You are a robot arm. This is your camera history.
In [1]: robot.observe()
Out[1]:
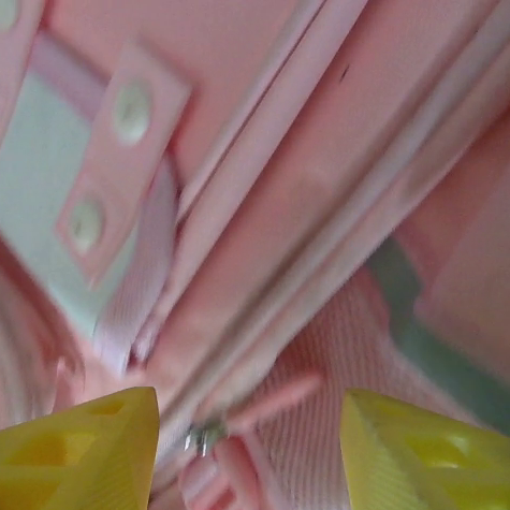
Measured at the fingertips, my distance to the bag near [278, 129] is 0.06 m.
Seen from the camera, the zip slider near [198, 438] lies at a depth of 0.13 m.
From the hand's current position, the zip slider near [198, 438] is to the left.
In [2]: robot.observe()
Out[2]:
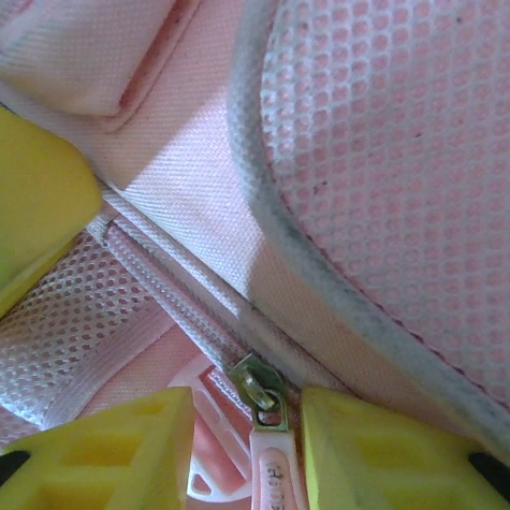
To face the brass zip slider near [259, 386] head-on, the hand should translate 0.00 m right and 0.01 m up.
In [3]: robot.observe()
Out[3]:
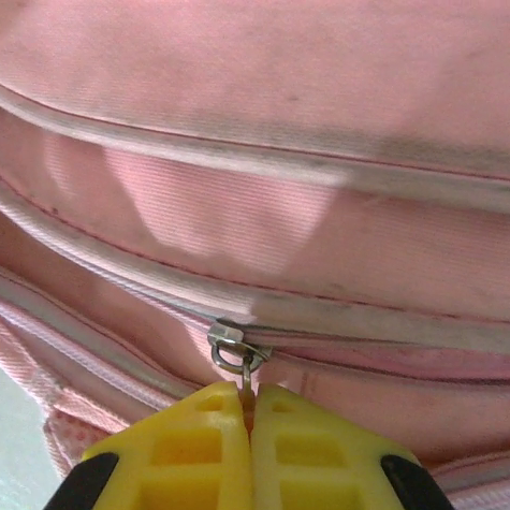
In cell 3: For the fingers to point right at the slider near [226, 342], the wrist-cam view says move up.
